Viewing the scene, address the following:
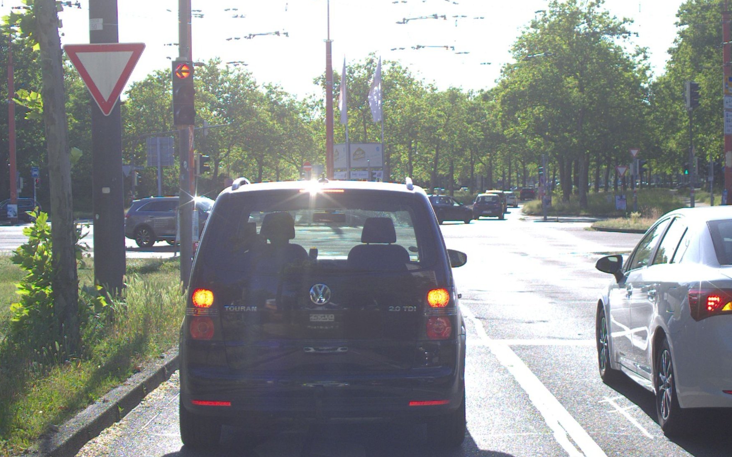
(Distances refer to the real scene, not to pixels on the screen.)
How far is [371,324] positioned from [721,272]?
7.30 ft

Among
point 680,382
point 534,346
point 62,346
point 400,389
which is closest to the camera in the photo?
point 400,389

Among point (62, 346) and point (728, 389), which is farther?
point (62, 346)

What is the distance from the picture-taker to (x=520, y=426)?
9522mm

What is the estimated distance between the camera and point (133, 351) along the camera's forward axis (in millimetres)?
12122

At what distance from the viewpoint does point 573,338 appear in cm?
1555

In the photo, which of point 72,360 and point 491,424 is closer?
point 491,424

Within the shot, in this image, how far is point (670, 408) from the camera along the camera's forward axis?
9320 millimetres

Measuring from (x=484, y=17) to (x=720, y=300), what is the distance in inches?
1299

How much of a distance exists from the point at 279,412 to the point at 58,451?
1.23m

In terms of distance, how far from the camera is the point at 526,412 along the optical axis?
10.3m

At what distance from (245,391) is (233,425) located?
0.52 meters

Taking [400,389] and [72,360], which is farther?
[72,360]

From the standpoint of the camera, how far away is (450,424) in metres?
8.12

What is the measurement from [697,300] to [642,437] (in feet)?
3.64

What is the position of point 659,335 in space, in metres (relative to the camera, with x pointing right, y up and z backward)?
(1.99, -0.72, -9.63)

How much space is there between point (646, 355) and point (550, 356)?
367 centimetres

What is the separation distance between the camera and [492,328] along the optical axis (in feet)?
54.3

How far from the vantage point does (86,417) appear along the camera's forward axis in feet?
29.9

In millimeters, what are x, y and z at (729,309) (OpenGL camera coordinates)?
(2122, -474, -8311)

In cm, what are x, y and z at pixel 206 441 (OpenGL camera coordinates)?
(-94, -124, -836)

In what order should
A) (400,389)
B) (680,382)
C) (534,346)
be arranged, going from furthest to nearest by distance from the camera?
(534,346)
(680,382)
(400,389)

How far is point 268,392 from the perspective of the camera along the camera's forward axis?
7.93 m
